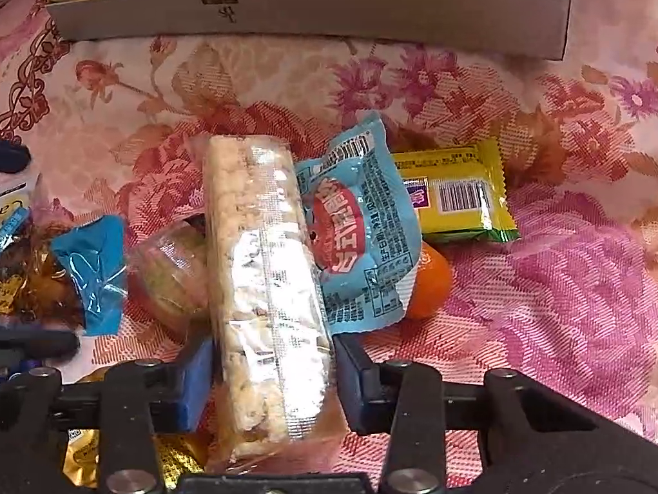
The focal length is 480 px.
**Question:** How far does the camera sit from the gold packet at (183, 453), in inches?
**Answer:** 6 in

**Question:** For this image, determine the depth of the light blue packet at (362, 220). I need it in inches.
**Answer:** 7 in

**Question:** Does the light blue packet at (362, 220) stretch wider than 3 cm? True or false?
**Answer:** true

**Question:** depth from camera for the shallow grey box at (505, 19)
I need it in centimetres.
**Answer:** 19 cm

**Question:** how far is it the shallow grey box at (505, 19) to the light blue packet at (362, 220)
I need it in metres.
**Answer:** 0.12 m

